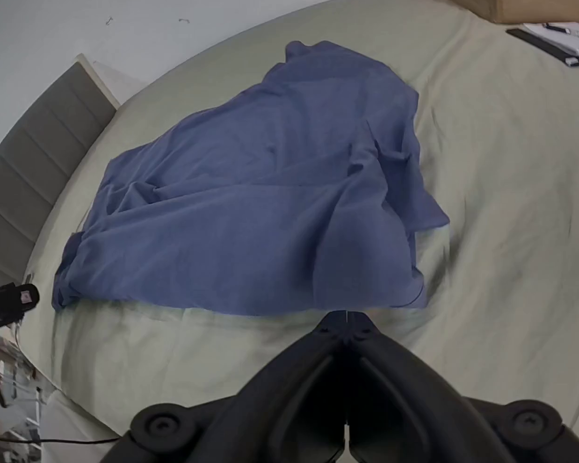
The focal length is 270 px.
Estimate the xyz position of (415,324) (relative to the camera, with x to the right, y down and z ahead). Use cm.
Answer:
(8.0, 6.3, 15.6)

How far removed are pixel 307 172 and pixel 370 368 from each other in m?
0.197

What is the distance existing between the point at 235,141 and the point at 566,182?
381 mm

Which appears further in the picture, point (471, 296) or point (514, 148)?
point (514, 148)

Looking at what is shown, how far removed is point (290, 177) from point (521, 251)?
0.205 meters

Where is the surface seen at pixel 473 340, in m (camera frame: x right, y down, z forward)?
(0.111, 0.074, 0.132)

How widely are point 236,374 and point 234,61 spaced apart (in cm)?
70.4

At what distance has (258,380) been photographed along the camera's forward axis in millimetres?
69

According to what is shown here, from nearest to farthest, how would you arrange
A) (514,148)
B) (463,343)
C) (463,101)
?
(463,343) < (514,148) < (463,101)

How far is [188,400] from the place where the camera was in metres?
0.192

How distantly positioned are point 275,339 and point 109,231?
11.51 inches

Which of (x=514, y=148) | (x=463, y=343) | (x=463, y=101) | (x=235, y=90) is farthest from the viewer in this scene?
(x=235, y=90)

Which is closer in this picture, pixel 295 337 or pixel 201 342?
pixel 295 337

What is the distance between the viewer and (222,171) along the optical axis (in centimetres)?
32.1

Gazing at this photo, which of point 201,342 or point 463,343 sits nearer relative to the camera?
point 463,343

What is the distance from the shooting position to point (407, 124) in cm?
21.8

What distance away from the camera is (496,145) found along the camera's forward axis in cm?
18.6

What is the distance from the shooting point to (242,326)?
0.210 metres

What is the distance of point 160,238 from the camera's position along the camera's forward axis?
0.268m

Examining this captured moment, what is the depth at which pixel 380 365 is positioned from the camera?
0.070m

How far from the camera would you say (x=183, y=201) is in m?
0.279

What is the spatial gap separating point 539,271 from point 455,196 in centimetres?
9.1

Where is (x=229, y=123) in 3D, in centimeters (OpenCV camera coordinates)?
(-9.5, -15.9, 37.7)
